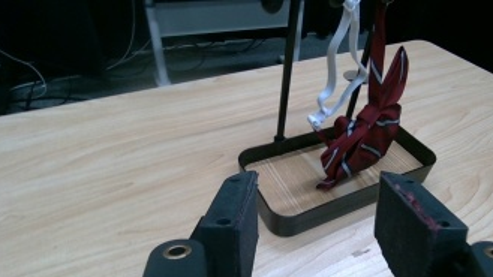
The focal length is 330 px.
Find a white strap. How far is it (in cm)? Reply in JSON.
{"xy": [348, 21], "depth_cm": 24.2}
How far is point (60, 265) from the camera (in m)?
0.26
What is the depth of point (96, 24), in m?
1.60
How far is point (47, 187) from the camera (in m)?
0.31
